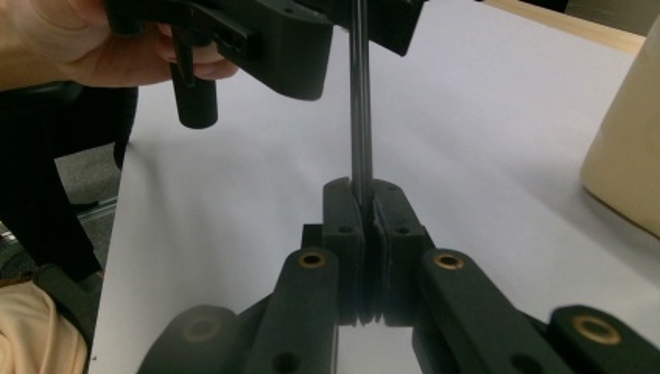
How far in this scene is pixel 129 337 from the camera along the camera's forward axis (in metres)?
0.186

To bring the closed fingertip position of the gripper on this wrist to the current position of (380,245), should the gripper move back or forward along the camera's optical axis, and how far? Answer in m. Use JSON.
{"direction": "back", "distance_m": 0.031}

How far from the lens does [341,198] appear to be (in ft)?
0.332

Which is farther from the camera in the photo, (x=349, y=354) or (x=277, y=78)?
(x=349, y=354)

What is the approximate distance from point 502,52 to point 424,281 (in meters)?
0.390

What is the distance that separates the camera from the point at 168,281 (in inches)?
8.28

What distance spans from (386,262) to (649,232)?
8.03 inches

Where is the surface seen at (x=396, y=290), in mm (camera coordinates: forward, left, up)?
(78, -15, -24)

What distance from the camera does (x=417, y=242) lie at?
7.7cm

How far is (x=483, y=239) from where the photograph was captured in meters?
0.203

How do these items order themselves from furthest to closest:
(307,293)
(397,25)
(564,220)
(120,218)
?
(120,218) > (564,220) > (397,25) > (307,293)

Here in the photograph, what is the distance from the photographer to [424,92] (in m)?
0.335

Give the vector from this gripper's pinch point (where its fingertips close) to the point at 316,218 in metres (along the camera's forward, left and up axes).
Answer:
(0.119, 0.018, -0.016)

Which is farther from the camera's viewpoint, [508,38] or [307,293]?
[508,38]

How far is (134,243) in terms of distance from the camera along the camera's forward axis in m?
0.238

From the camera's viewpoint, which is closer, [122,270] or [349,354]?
[349,354]

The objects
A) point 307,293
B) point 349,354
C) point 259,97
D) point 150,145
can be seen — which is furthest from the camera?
point 259,97

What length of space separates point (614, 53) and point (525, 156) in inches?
7.96

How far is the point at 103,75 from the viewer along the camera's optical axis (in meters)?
0.220

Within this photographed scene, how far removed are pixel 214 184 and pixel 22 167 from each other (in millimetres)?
246

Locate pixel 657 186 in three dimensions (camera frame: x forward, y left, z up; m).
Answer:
(0.172, -0.168, 0.000)

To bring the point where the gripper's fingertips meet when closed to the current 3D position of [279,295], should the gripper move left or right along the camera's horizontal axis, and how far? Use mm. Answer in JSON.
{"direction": "left", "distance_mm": 18}

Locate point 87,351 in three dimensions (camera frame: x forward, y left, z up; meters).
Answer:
(0.247, 0.178, -0.122)

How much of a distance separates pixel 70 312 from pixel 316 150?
243mm

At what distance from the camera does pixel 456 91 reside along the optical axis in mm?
329

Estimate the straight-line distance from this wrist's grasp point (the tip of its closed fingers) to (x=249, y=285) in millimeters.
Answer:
117

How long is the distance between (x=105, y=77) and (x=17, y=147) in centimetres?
21.0
